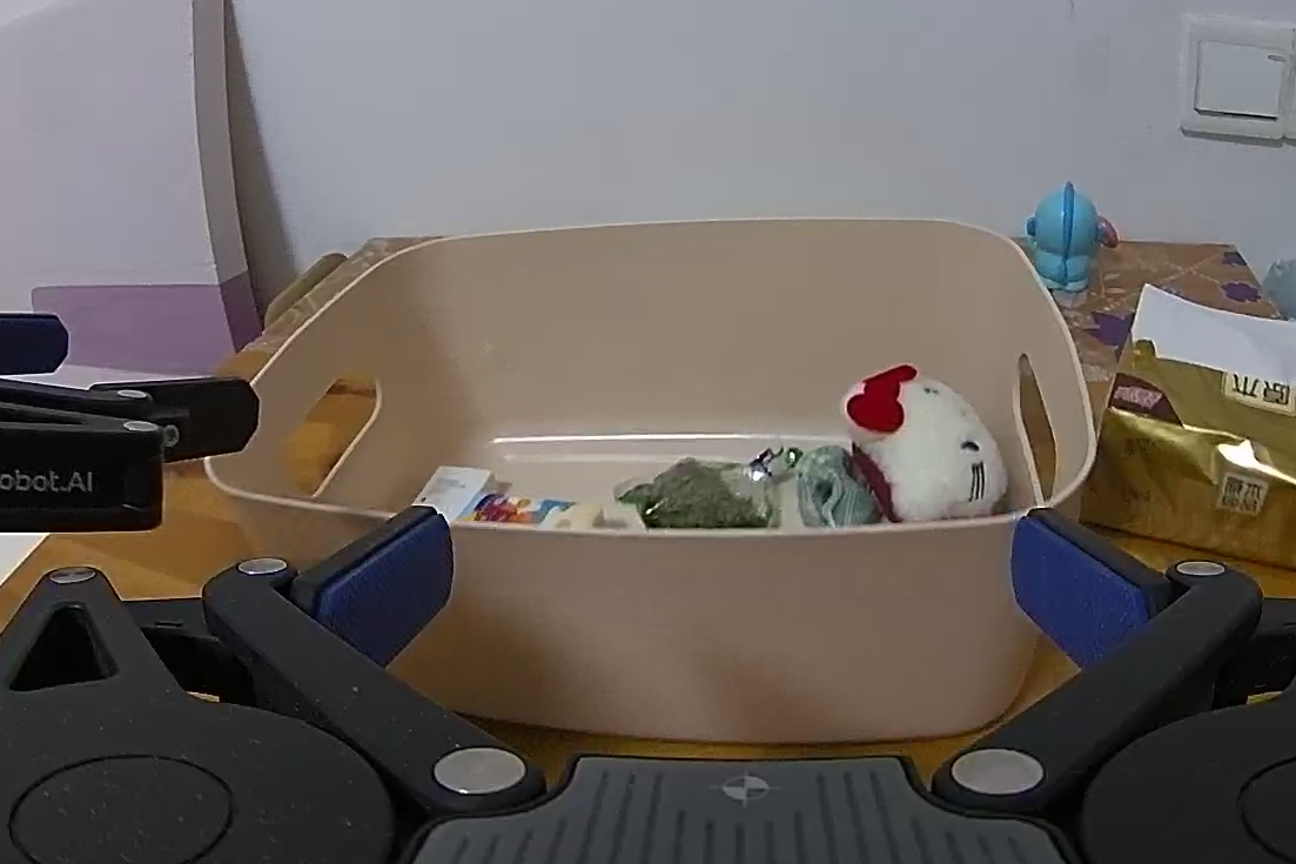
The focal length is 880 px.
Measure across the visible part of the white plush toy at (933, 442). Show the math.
Real size ≈ 5.6 cm
Edges: (853, 457), (988, 432)
Size in the image = √((988 - 853)² + (457 - 432)²) = 137 px
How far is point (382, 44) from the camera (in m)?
0.661
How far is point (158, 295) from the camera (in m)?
0.697
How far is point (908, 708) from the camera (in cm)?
26.0
